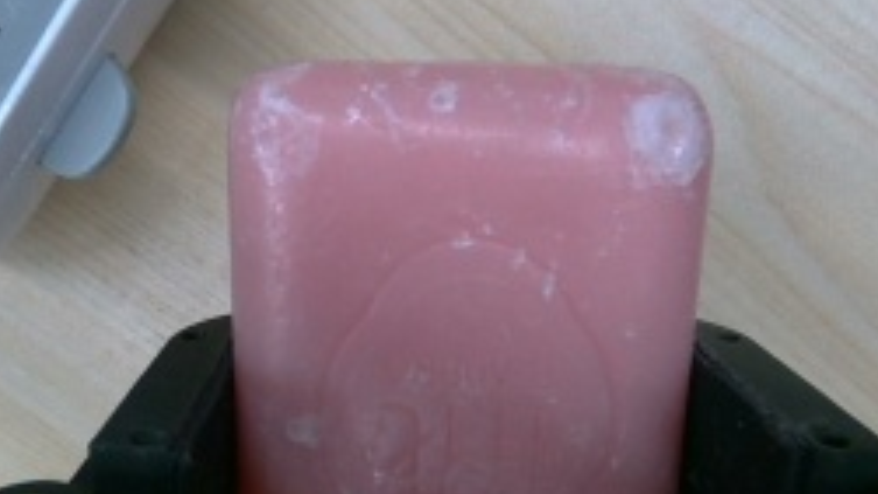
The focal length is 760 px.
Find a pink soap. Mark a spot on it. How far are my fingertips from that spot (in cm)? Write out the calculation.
Where the fingertips would meet: at (447, 366), depth ≈ 11.2 cm
Pink soap: at (466, 201), depth ≈ 7.7 cm
Forward = object depth − fingertip depth = 7.7 − 11.2 = -3.5 cm
Right of the fingertips ≈ -0.1 cm
Down from the fingertips ≈ -1.9 cm
Total distance = √(forward² + right² + down²) = √((-3.5)² + (-0.1)² + (-1.9)²) = 4.0 cm
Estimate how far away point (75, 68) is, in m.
0.109
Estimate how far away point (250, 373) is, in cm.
8.4
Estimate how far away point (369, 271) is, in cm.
7.9
